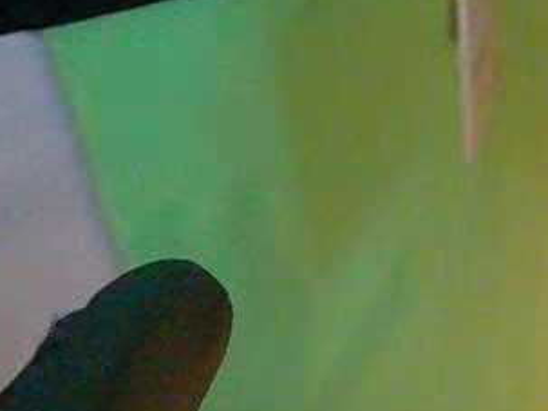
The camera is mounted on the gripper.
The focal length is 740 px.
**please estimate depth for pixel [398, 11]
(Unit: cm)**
23.1 cm

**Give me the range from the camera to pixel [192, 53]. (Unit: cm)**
22.0 cm

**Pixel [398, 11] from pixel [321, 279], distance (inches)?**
3.9 in

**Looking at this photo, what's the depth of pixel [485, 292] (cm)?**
30.7 cm

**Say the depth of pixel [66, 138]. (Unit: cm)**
22.1 cm

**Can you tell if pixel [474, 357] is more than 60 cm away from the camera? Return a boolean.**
false

